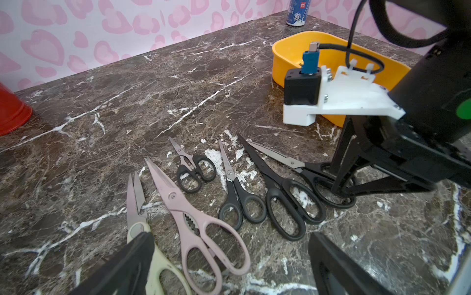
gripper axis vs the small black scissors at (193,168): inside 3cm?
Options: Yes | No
No

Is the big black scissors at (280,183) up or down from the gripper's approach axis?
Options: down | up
down

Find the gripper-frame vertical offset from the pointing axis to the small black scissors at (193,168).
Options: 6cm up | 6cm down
6cm down

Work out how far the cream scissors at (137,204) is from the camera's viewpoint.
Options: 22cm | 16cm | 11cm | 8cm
22cm

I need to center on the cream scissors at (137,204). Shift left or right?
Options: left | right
left

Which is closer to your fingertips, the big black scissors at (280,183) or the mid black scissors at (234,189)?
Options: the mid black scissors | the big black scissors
the mid black scissors

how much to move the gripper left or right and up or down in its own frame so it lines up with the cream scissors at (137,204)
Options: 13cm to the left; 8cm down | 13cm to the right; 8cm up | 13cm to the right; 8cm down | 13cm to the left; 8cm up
13cm to the left; 8cm down

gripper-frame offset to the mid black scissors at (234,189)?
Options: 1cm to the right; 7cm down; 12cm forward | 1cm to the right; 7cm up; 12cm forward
1cm to the right; 7cm down; 12cm forward

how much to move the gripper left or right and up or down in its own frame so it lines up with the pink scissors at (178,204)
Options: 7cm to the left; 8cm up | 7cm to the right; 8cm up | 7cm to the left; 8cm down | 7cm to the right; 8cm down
7cm to the left; 8cm down

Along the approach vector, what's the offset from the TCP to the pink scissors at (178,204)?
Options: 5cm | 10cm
10cm

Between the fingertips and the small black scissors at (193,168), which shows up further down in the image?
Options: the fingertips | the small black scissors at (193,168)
the fingertips

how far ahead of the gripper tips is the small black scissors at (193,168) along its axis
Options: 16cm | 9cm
16cm

